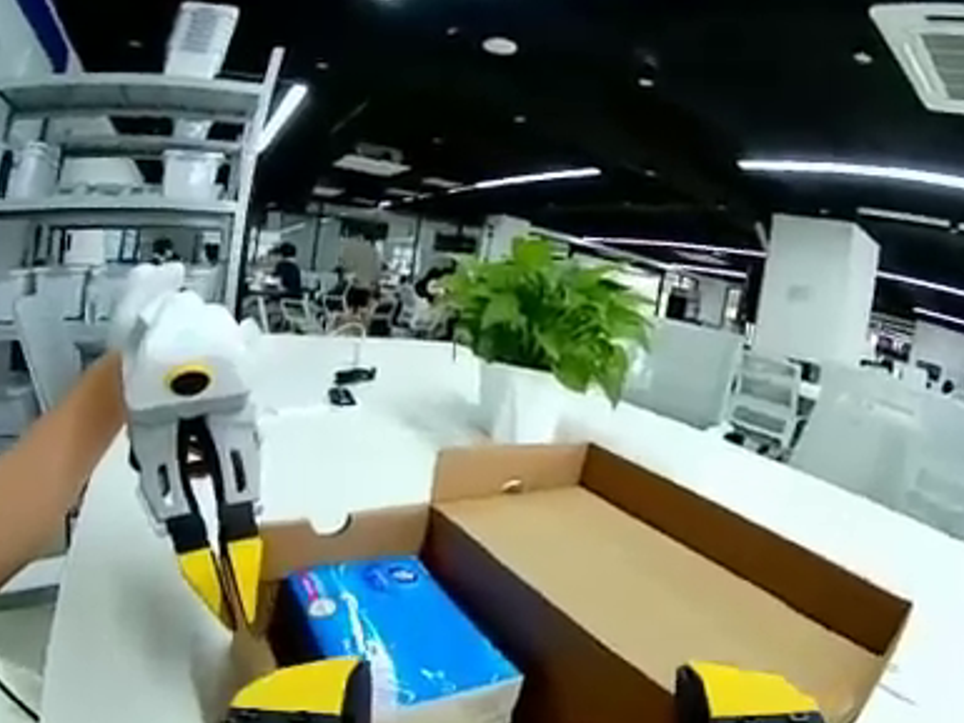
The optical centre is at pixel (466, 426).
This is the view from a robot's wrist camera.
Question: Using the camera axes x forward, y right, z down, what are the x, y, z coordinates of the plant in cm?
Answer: 79.5, 5.3, -18.6

